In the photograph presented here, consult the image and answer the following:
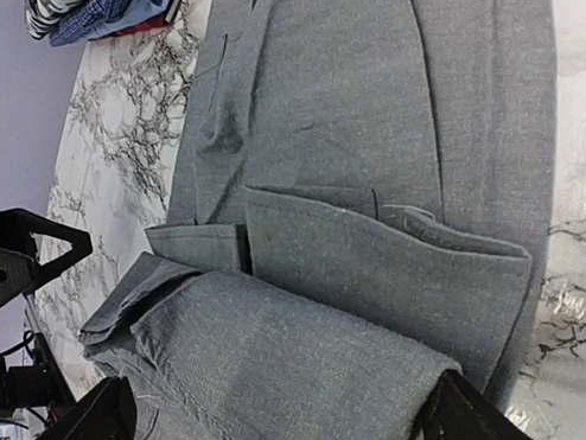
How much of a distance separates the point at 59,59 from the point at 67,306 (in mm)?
397

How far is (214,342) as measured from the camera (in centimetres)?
15.5

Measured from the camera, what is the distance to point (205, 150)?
23.5 centimetres

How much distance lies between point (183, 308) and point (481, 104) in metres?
0.150

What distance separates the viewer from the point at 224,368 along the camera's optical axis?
0.147 meters

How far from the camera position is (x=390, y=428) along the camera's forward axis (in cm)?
10.4

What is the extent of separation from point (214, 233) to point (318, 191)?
0.075m

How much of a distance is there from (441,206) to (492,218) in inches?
0.80

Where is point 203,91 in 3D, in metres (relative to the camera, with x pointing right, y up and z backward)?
(-0.063, 0.090, -0.273)

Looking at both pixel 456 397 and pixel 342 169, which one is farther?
pixel 342 169

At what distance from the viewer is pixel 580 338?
0.120 m

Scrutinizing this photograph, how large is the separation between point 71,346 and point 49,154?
33.0 centimetres

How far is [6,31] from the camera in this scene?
18.74 inches

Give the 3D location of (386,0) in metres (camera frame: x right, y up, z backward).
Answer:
(0.043, 0.097, -0.162)

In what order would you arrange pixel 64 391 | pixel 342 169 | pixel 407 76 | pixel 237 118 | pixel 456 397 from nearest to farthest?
1. pixel 456 397
2. pixel 407 76
3. pixel 342 169
4. pixel 237 118
5. pixel 64 391

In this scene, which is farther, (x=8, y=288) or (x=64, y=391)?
(x=64, y=391)

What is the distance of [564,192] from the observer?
0.424ft

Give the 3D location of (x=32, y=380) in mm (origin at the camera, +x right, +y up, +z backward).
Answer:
(-355, -229, -457)

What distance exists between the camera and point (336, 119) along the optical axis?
0.180 m

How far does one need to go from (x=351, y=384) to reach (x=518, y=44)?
145mm

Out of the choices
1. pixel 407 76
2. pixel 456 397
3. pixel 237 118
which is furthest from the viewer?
pixel 237 118

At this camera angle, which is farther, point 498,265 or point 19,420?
point 19,420

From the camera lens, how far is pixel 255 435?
0.431 ft
